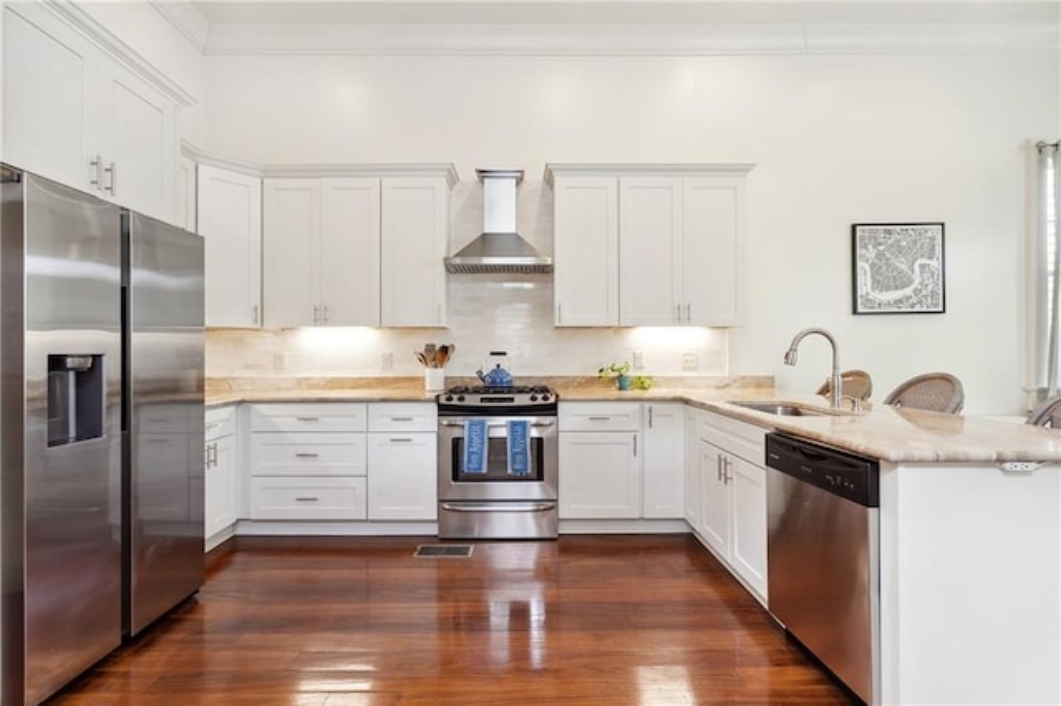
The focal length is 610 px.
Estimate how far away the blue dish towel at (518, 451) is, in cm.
378.7
